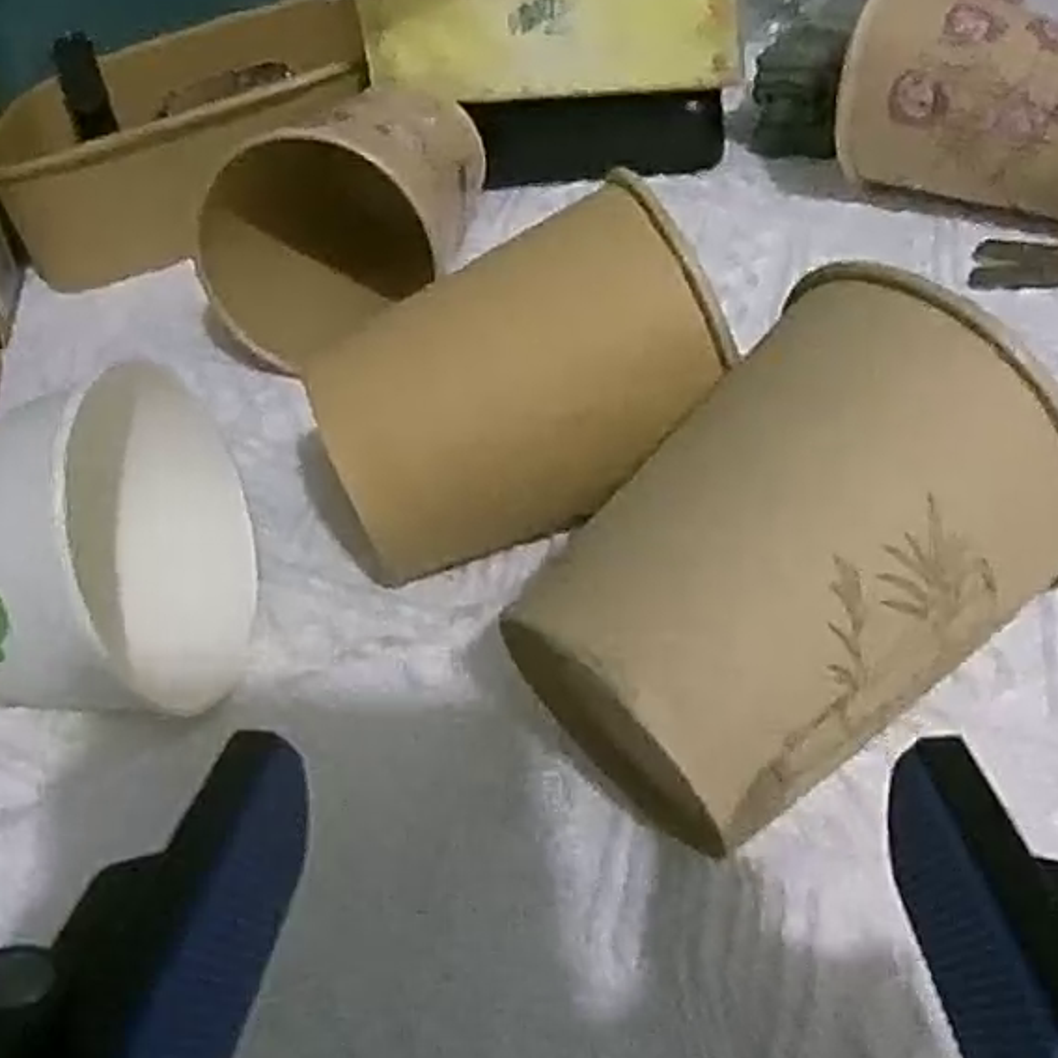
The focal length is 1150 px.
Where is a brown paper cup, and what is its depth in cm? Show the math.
Pixel: (877, 484)
Endpoints: (684, 426), (928, 685)
Span in the image = √((928 - 684)² + (685 - 426)²) = 356 px
True span ≈ 5.6 cm
Depth = focal length · true span / span in the image = 1150 · 5.6 / 356 = 18.1 cm
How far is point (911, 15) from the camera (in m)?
0.30
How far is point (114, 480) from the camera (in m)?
0.21
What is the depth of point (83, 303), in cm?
38.6
